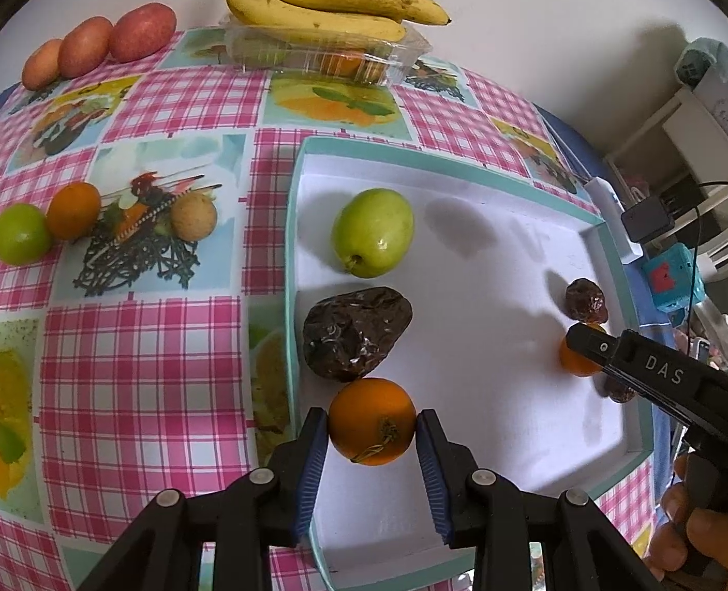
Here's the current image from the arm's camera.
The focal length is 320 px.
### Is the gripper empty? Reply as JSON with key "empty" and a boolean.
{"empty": false}

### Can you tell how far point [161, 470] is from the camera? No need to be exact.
about 0.11 m

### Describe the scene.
A gripper holds a round orange fruit over a white tray with a pale green rim, which also has a green fruit and dark wrinkled fruits in it. The tray sits on a pink checked tablecloth with printed pictures, and more fruit, including bananas in a clear container, lies around it. A hand holds a black device at the right.

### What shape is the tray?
The tray is rectangular with rounded corners.

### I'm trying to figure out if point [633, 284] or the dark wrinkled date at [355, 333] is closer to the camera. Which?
the dark wrinkled date at [355, 333]

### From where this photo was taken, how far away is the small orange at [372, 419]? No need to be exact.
about 0.11 m

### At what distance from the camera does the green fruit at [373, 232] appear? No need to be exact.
about 0.14 m

